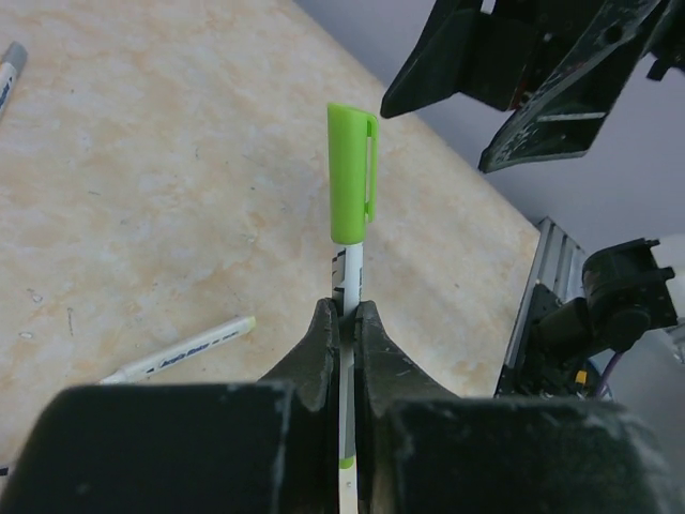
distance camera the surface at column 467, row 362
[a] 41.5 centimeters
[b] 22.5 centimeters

a

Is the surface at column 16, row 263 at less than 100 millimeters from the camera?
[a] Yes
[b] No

b

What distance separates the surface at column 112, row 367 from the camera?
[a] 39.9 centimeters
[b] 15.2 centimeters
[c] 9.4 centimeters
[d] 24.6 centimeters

d

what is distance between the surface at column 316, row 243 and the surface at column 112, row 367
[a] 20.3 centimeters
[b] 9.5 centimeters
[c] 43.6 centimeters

a

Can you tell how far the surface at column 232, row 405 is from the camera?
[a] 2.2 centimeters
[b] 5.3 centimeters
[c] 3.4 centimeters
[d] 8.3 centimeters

c

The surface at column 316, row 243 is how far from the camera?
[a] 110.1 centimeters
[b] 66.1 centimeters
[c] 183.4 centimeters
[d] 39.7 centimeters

d

